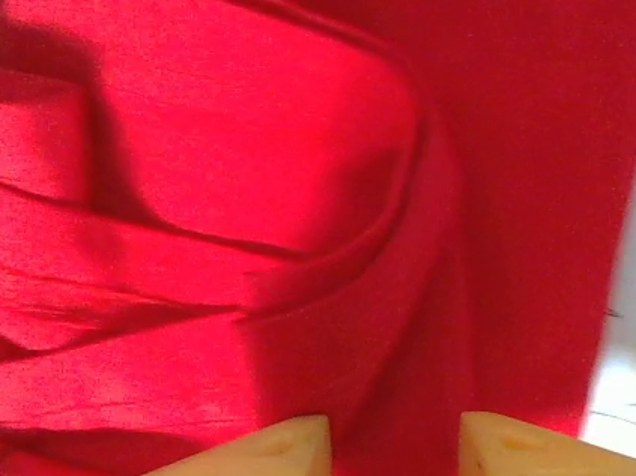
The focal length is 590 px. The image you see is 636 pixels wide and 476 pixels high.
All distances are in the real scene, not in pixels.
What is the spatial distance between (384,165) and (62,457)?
0.09m

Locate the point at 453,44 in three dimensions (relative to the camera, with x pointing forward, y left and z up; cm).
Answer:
(10.3, -2.4, 3.5)

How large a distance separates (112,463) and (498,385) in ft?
0.25

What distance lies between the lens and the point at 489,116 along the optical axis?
102 mm

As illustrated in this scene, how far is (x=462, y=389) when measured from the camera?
10.2 cm

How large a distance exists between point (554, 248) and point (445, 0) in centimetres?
4.9

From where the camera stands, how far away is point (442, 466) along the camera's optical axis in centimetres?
10.3

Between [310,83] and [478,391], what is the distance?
6.3cm

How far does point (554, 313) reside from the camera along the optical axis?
105 mm

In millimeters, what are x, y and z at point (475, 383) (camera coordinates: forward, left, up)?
(104, -28, -26)

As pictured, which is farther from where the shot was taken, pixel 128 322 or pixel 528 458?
pixel 128 322

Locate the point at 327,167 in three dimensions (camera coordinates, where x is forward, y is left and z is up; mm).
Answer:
(107, -2, 13)

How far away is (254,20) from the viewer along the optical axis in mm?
106

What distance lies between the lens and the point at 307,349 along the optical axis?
0.345 feet

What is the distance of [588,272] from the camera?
0.10 meters

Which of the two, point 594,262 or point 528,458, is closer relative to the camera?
point 528,458

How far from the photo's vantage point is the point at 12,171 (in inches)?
4.65

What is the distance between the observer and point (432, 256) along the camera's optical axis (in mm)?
103

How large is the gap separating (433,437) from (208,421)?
0.04 meters

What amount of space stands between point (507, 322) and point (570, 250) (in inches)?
0.69
